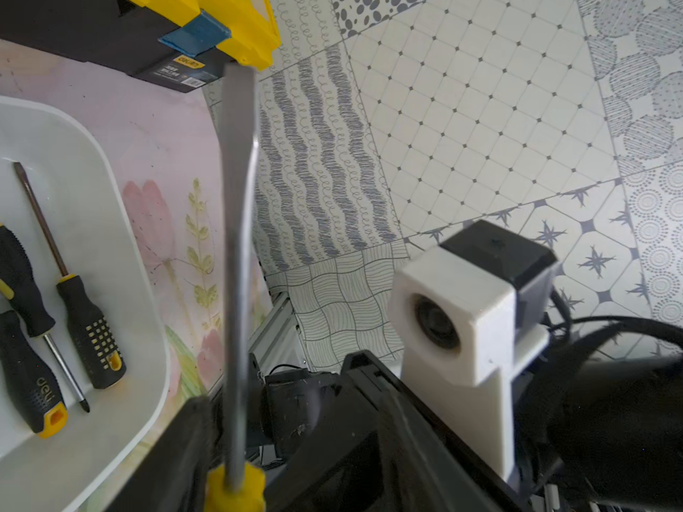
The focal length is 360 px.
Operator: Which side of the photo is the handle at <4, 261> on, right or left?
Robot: left
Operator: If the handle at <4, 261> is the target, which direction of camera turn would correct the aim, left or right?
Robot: left
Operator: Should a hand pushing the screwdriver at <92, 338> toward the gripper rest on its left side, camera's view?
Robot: yes
